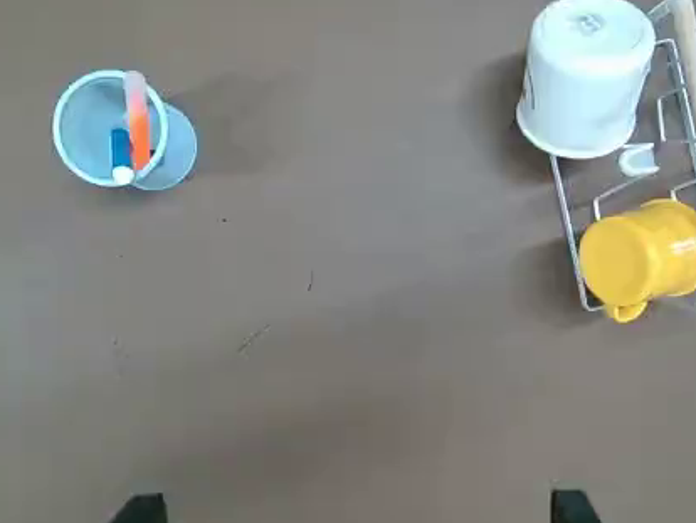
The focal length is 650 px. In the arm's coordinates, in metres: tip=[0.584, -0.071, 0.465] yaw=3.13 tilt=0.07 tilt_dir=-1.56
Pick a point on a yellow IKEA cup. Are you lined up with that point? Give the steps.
Yellow IKEA cup: pixel (643, 254)
Going straight down, the gripper lands at: (394, 305)
Error right in the image ≈ 0.172 m
Error up in the image ≈ 0.049 m
Image right, in the arm's axes = (cos(yaw), sin(yaw)) = (cos(3.13), sin(3.13)) = (-1.000, 0.012)
Image up, in the arm's axes = (-sin(yaw), cos(yaw)) = (-0.012, -1.000)
Move = error right × image right + error up × image up = 0.172 × (-1.000, 0.012) + 0.049 × (-0.012, -1.000) = (-0.173, -0.047) m
Goal = tip + move = (0.584, -0.071) + (-0.173, -0.047) = (0.411, -0.118) m
Length of the move = √((-0.173)² + (-0.047)²) = 0.179 m
Lined up (within 0.02 m)? 0.179 ≥ 0.02, so no
